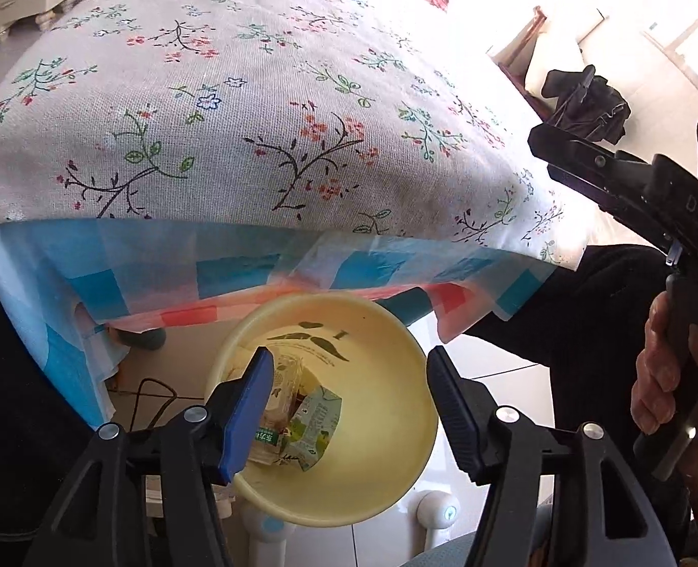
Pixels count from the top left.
- Looking at this photo, what's the depth of the yellow trash bin at (401, 477)? Roughly is fine.
- 25 centimetres
- How far into the scene is the point at (317, 159), counting from the camera? Roughly is fine.
- 12 centimetres
- What is the distance between the point at (165, 413) and the yellow trash bin at (401, 477), measured point to point? Roughly is fine.
- 34 centimetres
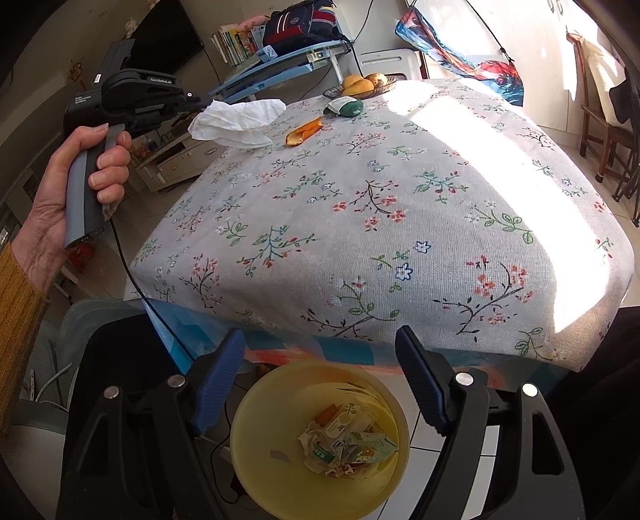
- Looking at this photo, what's the depth of the peel at (304, 131)? Roughly is fine.
- 29 centimetres
- How far into the scene is the point at (264, 69), counting from the camera? Roughly is fine.
- 82 centimetres
- What is the distance between the peel at (304, 131) and the tablecloth at (380, 200), measured point to point? Roughly is fine.
- 20 centimetres
